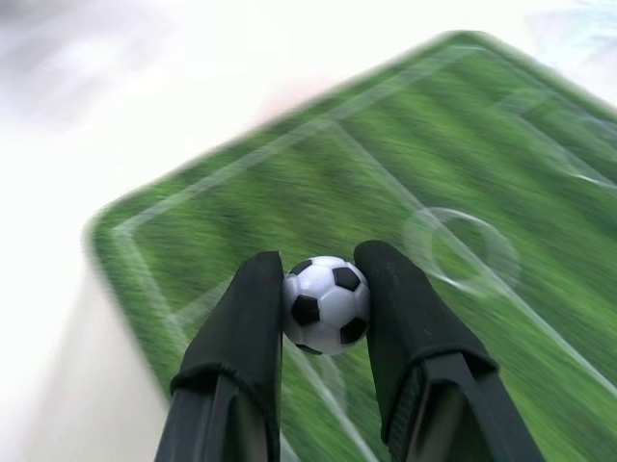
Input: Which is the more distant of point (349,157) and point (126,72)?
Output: point (126,72)
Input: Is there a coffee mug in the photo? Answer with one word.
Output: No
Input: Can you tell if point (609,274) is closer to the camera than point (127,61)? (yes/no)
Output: Yes.
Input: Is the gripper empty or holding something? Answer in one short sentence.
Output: The gripper is holding something between its fingers.
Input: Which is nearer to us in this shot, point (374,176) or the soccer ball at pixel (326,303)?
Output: soccer ball at pixel (326,303)
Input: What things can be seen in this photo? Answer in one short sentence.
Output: A small black and white soccer ball, two black gripper fingers, and a green mat marked like a soccer field on a white surface.
